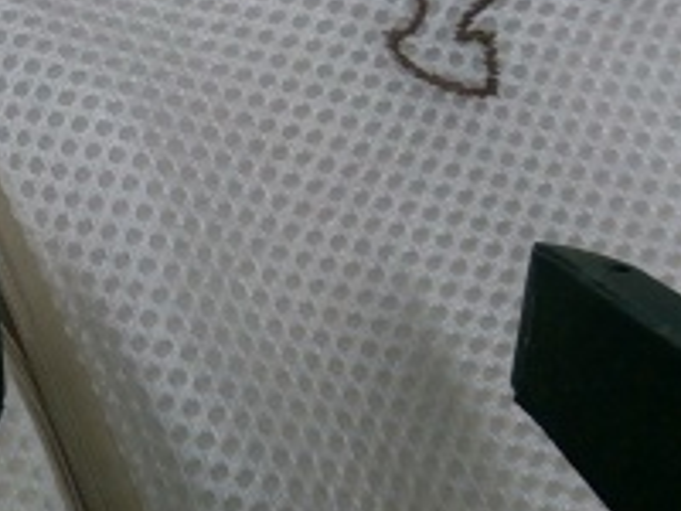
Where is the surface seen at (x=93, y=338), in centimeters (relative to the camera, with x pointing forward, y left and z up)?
(14.3, 5.0, -1.7)

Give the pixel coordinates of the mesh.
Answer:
(243, 260)

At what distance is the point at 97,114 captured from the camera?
0.484 ft

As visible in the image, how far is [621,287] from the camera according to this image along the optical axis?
9.2 cm

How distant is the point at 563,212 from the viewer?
168 mm

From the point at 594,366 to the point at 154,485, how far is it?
0.294 ft

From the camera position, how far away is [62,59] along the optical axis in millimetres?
148

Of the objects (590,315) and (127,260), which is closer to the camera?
(590,315)

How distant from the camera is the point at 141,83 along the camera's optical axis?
152 mm

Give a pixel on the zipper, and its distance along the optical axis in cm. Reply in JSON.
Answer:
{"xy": [18, 260], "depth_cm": 14.1}

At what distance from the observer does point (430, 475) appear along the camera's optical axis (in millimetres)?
156

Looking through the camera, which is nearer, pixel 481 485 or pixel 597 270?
pixel 597 270

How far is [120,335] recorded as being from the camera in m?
0.144

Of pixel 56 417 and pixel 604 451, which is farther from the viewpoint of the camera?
pixel 56 417

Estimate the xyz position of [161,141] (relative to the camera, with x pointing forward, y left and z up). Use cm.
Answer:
(15.2, 3.8, 2.4)

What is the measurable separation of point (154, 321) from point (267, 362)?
2.4 centimetres

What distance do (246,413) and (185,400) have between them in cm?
1.3

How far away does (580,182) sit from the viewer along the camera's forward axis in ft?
0.554

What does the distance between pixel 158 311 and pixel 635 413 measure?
9.0cm
